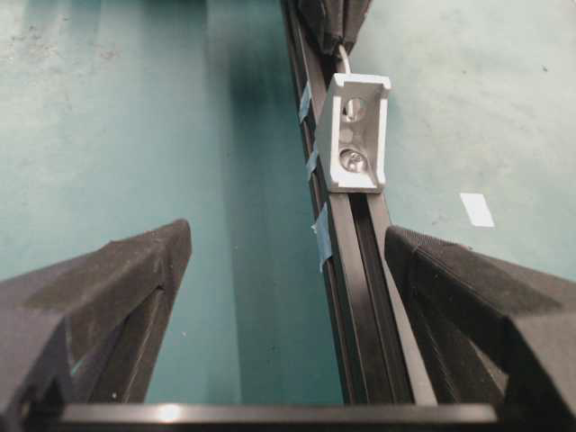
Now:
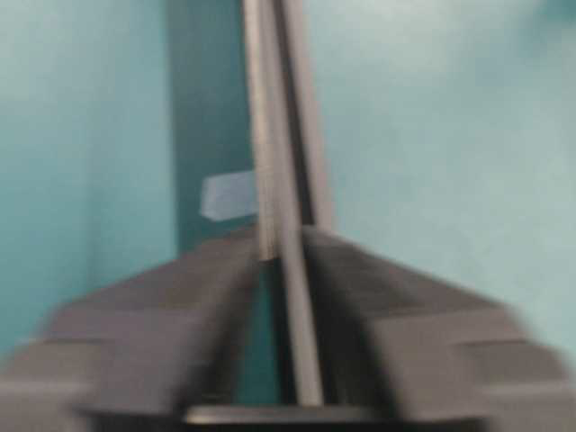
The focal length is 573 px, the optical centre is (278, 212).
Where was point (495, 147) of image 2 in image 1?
out of view
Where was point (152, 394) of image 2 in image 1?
on the gripper
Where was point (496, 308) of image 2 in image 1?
on the gripper
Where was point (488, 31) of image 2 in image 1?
out of view
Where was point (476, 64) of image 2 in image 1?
out of view
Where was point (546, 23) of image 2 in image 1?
out of view
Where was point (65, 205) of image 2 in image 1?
out of view
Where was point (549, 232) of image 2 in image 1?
out of view
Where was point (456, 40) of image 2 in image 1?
out of view
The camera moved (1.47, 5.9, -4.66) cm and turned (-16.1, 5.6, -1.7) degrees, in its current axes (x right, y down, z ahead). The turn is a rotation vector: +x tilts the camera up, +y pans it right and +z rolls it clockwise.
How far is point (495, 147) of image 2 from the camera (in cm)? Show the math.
In image 1: out of view, so can't triangulate
Estimated depth ≈ 26.5 cm
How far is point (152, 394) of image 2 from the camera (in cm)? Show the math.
In image 1: it moves with the camera, so can't triangulate
Estimated depth ≈ 8.4 cm
